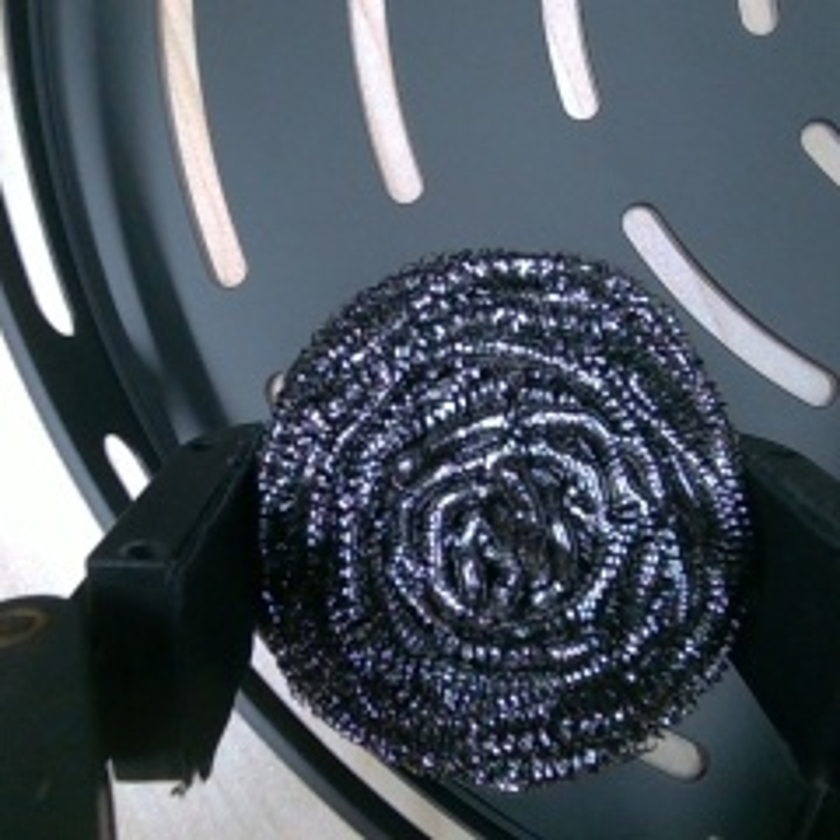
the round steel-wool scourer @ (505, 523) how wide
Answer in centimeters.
Around 4.5 centimeters
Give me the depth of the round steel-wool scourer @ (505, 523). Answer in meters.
Around 0.068 meters
